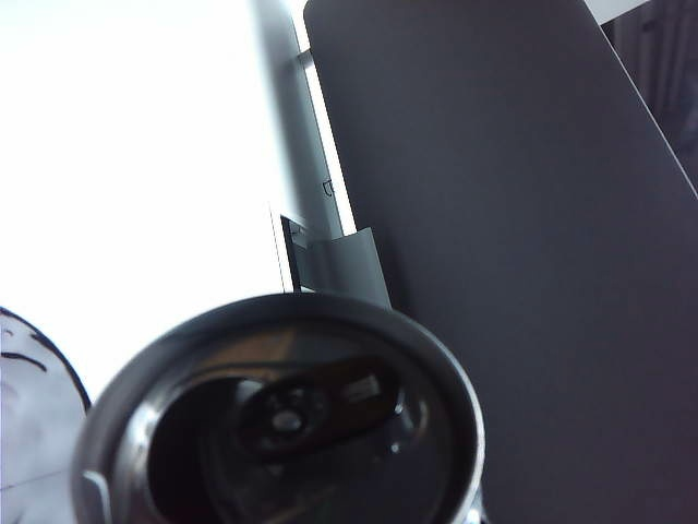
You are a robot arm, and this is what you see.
Q1. Along the viewing direction, how far away is the spot at pixel (671, 87)? Round it.
A1. 544 centimetres

Q2. Using depth, how far is the spot at pixel (534, 367) from the spot at pixel (671, 87)? Round it.
A2. 630 centimetres

Q3. the camera and the spot at pixel (290, 118) less than 100 centimetres apart? (yes/no)
A3. yes

Q4. Estimate, in the real 3D scene, the distance from the spot at pixel (522, 212) to the spot at pixel (290, 118). Round it.
A4. 29 centimetres

Q5. Estimate how far from the lens the spot at pixel (352, 52) is. Round it.
A5. 64 centimetres

